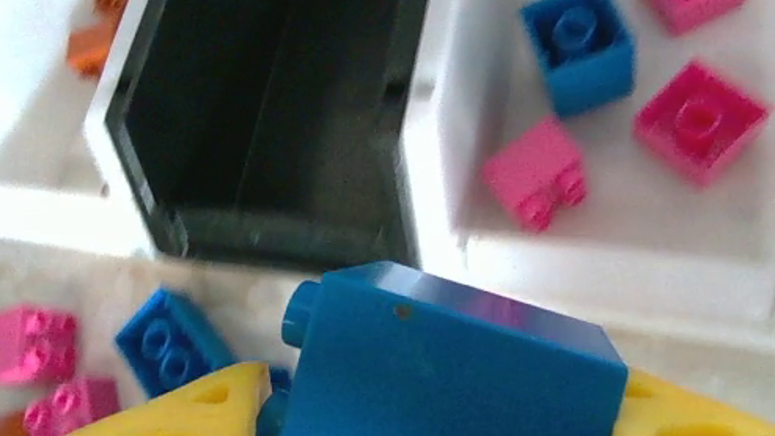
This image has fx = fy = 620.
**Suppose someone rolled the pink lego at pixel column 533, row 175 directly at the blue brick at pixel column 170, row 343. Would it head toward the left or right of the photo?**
left

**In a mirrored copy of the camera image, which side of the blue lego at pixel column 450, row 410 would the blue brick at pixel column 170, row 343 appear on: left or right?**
right

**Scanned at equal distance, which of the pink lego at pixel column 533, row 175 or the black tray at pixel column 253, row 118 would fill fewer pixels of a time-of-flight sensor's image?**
the pink lego

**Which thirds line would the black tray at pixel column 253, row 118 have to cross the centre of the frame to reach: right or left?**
right

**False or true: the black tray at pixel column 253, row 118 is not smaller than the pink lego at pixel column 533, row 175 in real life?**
true

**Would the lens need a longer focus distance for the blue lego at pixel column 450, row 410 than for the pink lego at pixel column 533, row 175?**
no

